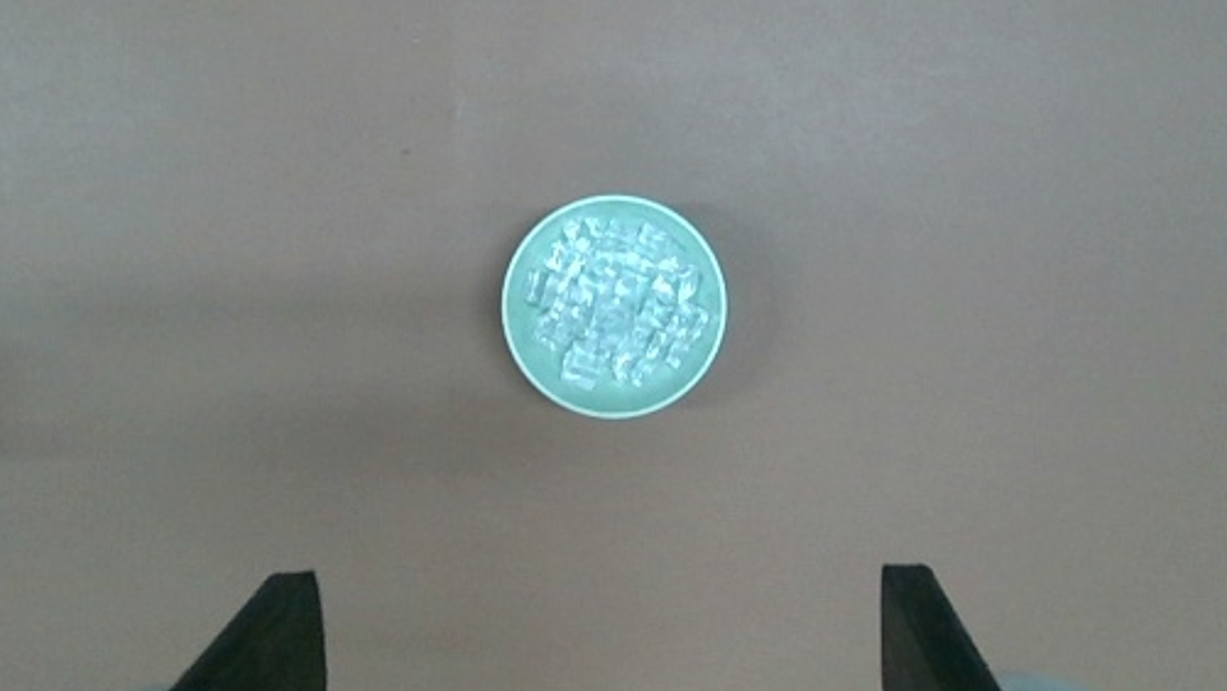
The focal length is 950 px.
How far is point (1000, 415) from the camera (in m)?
0.632
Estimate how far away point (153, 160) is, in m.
0.609
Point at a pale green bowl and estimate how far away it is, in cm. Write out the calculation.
Pixel: (613, 400)
Opposite edges: (503, 307), (726, 307)
Size in the image = 726 - 503 = 223 px
Actual size ≈ 13.6 cm
Depth = focal length × actual size / size in the image = 950 × 13.6 / 223 = 57.9 cm
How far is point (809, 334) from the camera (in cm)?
62.5
